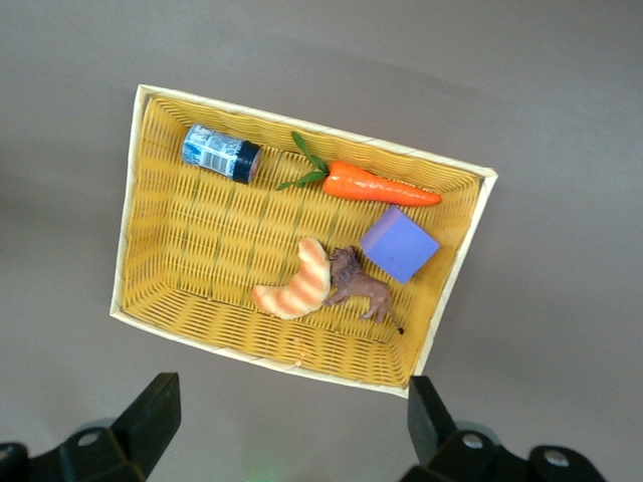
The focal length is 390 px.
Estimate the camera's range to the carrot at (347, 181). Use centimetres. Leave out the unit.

44.1

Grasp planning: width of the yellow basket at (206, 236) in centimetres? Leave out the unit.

37.9

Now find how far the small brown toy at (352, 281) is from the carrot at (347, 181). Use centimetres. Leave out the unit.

12.3

